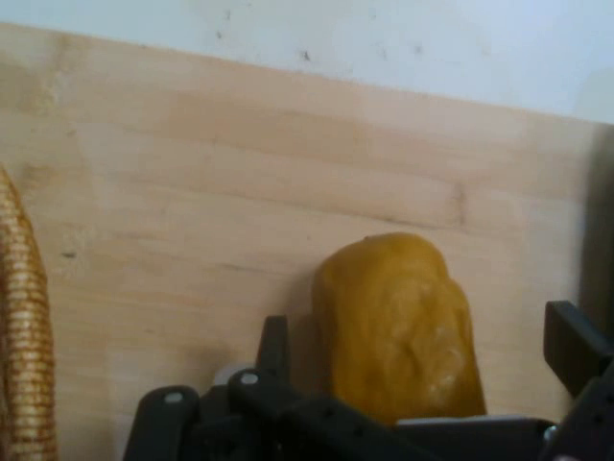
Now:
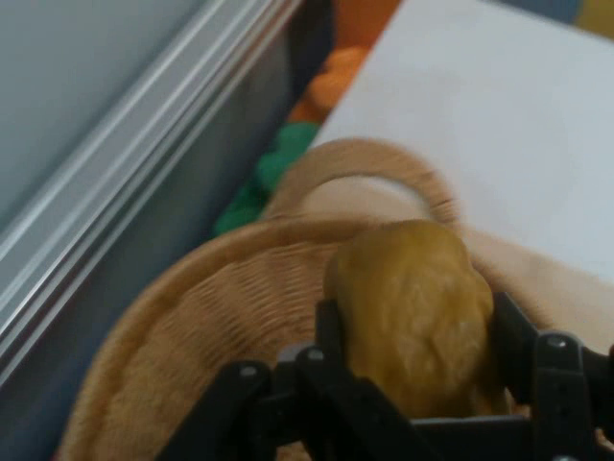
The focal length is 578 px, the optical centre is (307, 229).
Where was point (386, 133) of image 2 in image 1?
out of view
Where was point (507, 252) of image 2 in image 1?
[32, 41]
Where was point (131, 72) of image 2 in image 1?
out of view
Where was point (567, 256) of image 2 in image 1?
[125, 30]
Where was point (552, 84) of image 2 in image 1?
out of view
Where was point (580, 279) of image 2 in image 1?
[141, 56]
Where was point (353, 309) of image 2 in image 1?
moved
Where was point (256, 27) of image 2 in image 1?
out of view
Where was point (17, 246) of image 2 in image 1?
out of view
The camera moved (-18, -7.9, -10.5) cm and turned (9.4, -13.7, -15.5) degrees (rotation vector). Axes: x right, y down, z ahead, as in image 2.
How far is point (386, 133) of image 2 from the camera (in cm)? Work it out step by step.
Match in image 1: out of view, so can't triangulate
Estimated depth ~ 47.3 cm
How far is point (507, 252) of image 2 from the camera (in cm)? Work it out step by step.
Match in image 1: (32, 41)
Lens distortion: small
Corrected for the turn = (32, 41) rotated by (-9.4, 13.7, 15.5) degrees = (234, 109)
Disparity in x = 234 - 507 = -273 px
Pixels from centre = 234 - 307 = -73 px
Depth = (focal length * move right - pixels from centre * move ahead) / disparity = (578 * (-18) - (-73) * (-10.5)) / (-273) = (-10404 - 766.5) / (-273) = -11170.5 / (-273) = 40.9 cm
